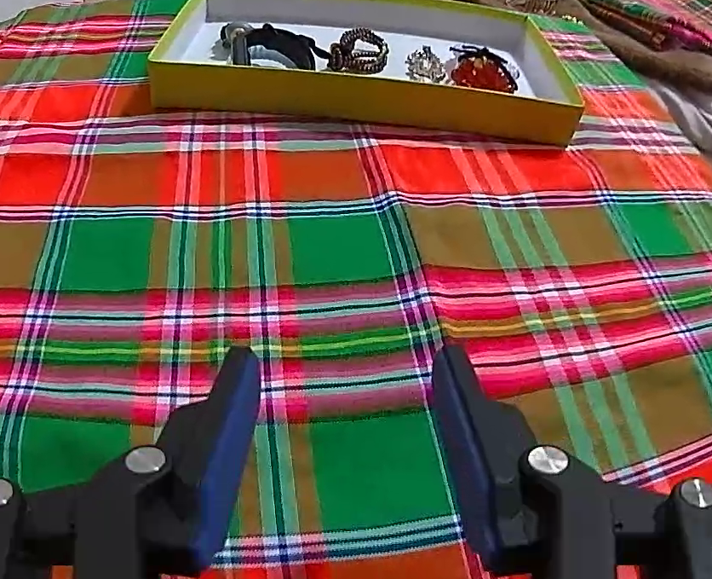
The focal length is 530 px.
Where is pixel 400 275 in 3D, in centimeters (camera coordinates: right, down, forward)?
(2.0, -0.6, 23.6)

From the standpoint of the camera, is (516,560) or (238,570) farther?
(238,570)

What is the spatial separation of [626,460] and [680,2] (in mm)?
984

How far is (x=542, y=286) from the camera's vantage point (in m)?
0.243

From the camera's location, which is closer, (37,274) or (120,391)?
(120,391)

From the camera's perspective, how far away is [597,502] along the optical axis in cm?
7.1

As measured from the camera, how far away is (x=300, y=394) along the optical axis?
19.5cm

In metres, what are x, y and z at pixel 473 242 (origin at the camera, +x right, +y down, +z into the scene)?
(0.058, -0.022, 0.253)

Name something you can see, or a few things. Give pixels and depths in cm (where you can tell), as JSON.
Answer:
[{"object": "yellow-green tray", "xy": [364, 112], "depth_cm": 30.2}, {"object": "black hair band", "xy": [265, 40]}, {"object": "brown bead bracelet", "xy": [358, 52]}, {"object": "folded plaid cloth", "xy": [648, 3]}]

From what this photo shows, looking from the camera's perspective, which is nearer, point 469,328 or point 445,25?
point 469,328

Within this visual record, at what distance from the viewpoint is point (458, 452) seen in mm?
94

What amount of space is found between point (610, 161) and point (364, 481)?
261 millimetres

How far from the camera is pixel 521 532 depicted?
7.2cm

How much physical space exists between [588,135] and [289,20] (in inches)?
10.06

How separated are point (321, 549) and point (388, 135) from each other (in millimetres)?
232

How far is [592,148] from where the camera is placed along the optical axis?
1.053ft

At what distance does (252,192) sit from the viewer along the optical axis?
0.260 metres

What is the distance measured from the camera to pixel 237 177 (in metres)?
0.266
